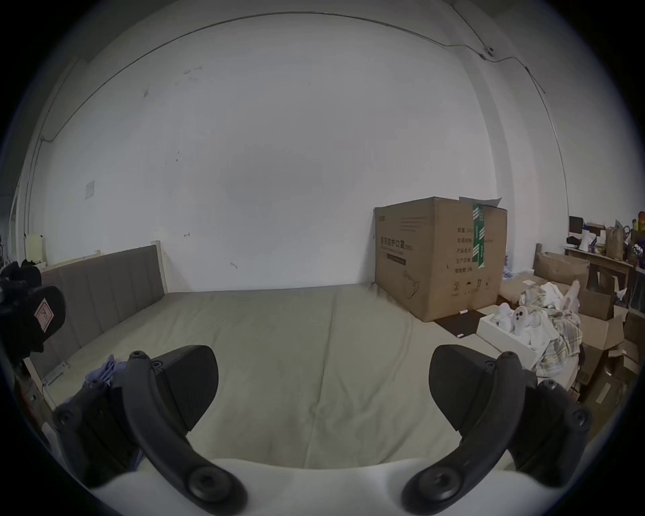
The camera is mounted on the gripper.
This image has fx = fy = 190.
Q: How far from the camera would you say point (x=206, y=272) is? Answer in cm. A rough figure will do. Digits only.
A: 112
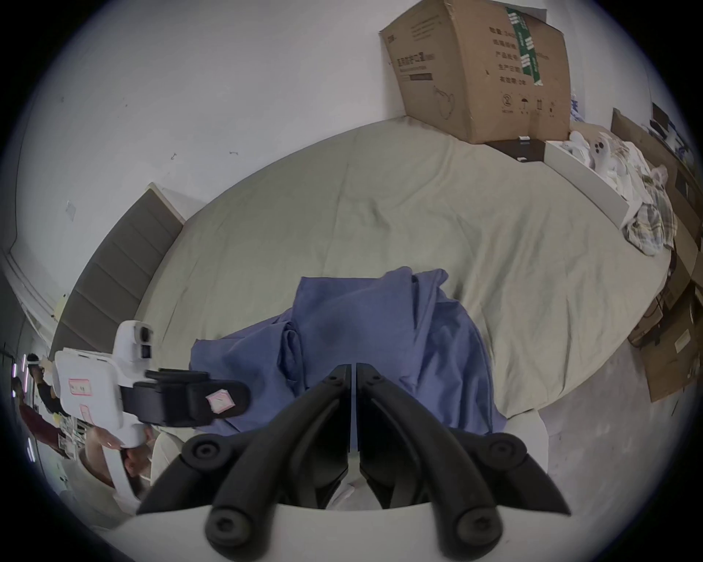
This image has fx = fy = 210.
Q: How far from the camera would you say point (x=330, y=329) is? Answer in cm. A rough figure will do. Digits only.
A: 23
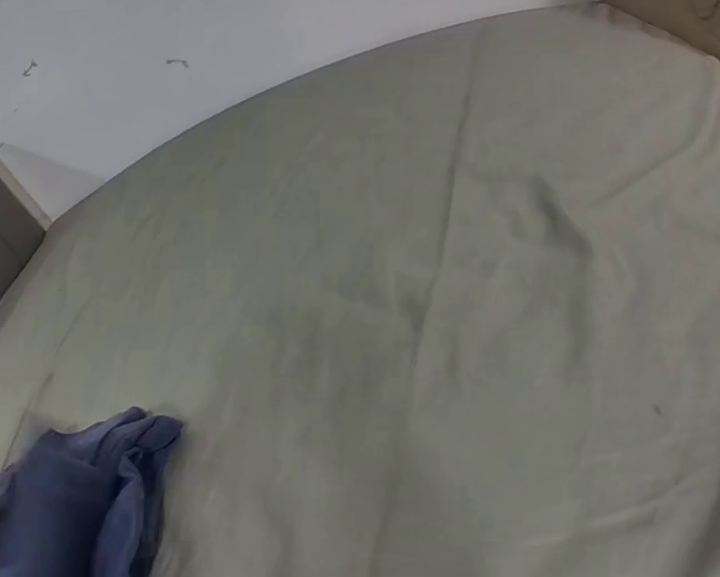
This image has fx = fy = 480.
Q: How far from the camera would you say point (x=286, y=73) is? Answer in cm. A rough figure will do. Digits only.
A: 106
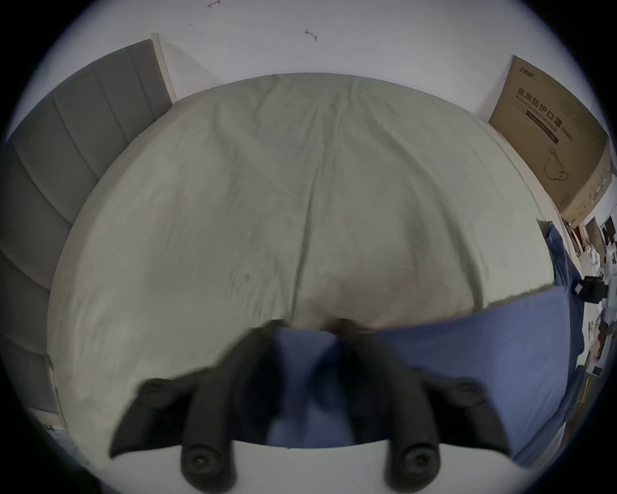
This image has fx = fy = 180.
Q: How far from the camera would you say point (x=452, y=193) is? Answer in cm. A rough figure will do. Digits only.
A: 16
